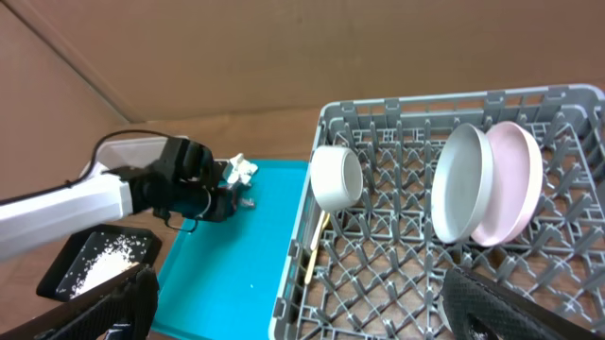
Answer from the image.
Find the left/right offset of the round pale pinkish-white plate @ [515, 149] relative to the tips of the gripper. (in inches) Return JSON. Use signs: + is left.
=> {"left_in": -11.5}
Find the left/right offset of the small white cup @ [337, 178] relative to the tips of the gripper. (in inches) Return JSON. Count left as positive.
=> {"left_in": -2.2}
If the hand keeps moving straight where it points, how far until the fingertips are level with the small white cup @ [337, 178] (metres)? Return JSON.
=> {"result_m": 0.357}
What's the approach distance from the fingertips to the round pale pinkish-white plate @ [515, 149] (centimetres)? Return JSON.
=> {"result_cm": 32.1}
